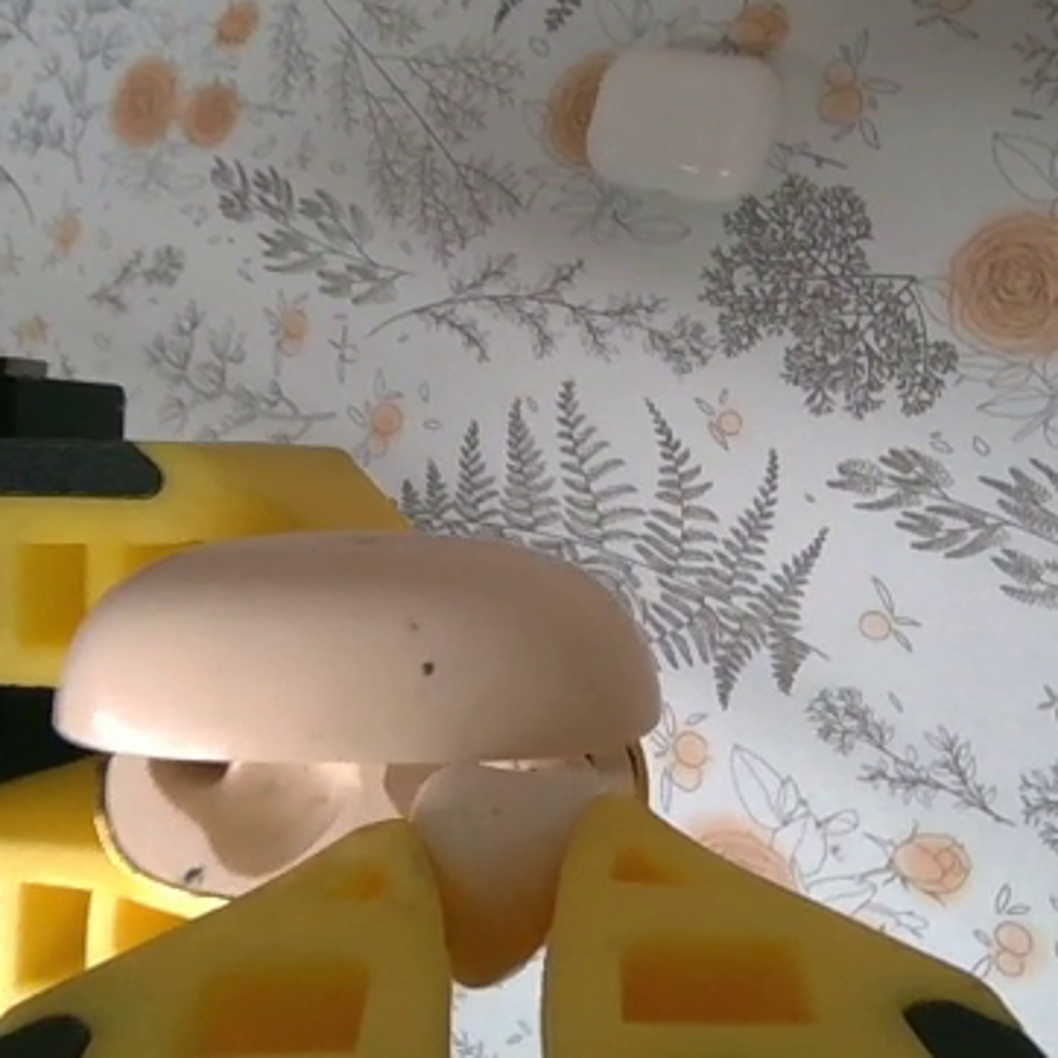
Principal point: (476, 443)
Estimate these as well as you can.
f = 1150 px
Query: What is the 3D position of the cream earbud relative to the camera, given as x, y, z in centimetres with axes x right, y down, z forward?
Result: [0.1, 3.2, 8.4]
